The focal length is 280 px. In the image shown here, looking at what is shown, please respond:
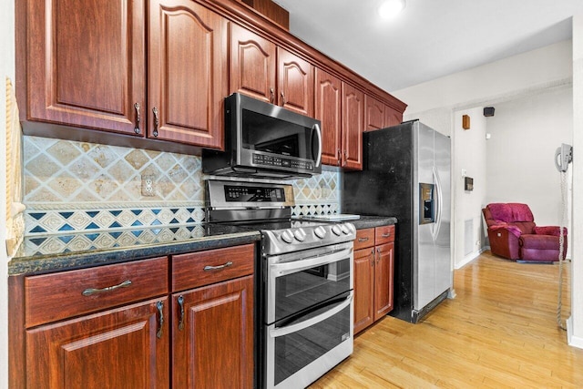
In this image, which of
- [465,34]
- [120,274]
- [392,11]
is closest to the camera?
[120,274]

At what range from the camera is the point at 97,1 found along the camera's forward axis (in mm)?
1200

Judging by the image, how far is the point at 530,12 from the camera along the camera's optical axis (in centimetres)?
229

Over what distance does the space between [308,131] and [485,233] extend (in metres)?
5.50

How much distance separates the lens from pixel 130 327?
1.03m

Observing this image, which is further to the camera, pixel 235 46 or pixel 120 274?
pixel 235 46

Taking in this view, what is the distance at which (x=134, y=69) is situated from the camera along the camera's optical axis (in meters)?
1.31

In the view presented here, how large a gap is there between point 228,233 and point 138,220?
24.0 inches

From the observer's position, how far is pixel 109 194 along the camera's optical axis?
1.51 meters

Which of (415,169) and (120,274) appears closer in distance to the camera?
(120,274)

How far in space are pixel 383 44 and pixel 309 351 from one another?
110 inches

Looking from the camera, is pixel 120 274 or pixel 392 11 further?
pixel 392 11

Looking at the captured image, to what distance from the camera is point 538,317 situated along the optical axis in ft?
8.43

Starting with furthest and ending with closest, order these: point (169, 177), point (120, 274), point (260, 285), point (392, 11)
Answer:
point (392, 11) → point (169, 177) → point (260, 285) → point (120, 274)

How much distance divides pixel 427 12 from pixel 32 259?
292 cm

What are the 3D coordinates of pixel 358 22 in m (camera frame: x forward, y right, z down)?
(2.38, 0.58, -1.49)

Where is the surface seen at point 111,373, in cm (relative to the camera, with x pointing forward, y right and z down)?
(99, -64, 64)

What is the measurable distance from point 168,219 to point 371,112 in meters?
2.26

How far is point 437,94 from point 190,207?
3467mm

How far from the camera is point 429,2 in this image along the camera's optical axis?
2.14 m

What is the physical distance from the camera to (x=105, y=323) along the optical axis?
971mm

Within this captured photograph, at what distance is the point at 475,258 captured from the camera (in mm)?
4977

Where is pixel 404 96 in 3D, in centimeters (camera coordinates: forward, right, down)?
(401, 165, -143)
